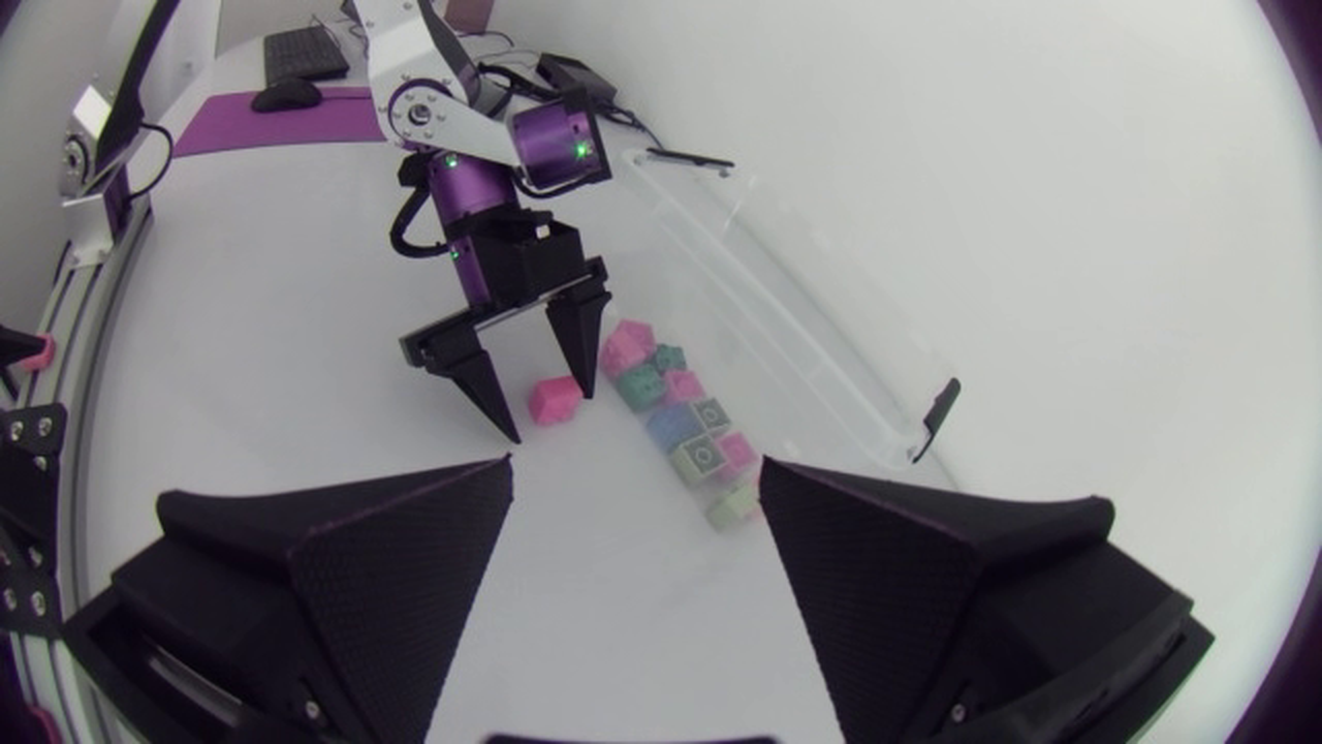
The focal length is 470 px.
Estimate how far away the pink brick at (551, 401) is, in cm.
35.5
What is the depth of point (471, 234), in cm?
27.2
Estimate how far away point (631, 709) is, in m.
0.224
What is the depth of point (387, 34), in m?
0.212
